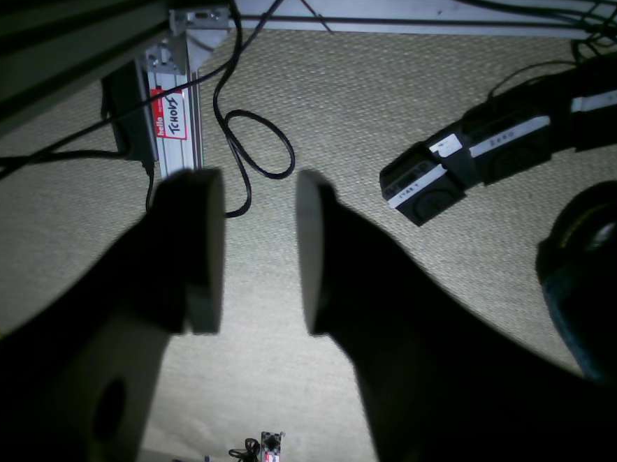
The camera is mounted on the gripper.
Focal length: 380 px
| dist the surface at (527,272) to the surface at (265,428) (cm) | 94.5 |
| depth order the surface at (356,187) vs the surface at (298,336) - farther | surface at (298,336) |
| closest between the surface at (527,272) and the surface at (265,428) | surface at (527,272) |
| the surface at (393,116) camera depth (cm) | 65.6 |
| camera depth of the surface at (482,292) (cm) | 86.8 |
